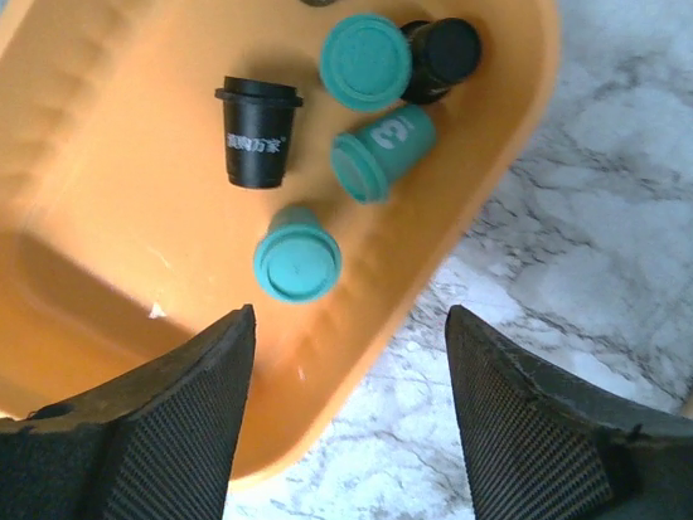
distance camera the spot at <410, 3>
(in centimetres)
Answer: 22.1 cm or so.
Is the spot at <311, 160> less than 60 cm away from where the picture was taken? Write 1 for yes and 0 for no.
Answer: 1
Hey, which is nearer the camera, the spot at <650, 402> or the spot at <198, 160>?
Answer: The spot at <198, 160>, by the look of it.
The spot at <258, 47> or the spot at <200, 373>, which one's closer?
Answer: the spot at <200, 373>
What's the camera depth reading for the spot at <173, 470>, in centimetres?
Answer: Close to 8.6 cm.
Checking: how far is the spot at <258, 47> from the spot at <650, 402>, in centimetres?
Answer: Straight line: 31.4 cm.
Distance, the spot at <198, 160> to the spot at <311, 160>, in centimetres?
Answer: Somewhere around 5.2 cm.
